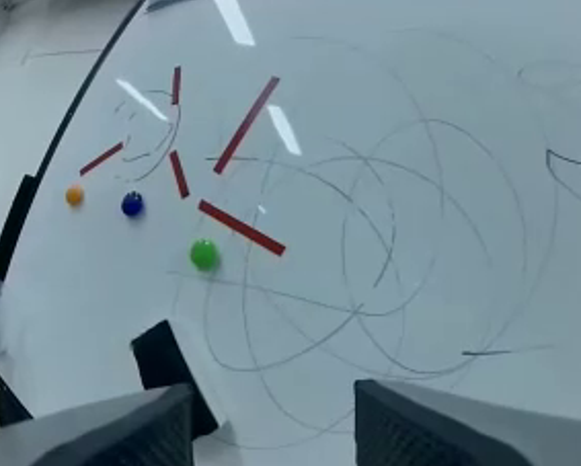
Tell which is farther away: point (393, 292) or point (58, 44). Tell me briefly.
point (58, 44)

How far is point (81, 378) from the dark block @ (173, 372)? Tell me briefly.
Around 6.5 inches.

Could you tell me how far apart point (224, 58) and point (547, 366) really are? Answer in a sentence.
It's about 18.6 inches.

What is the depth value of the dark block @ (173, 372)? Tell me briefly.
About 10.0 inches from the camera.

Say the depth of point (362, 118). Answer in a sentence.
It's roughly 11.7 inches from the lens.

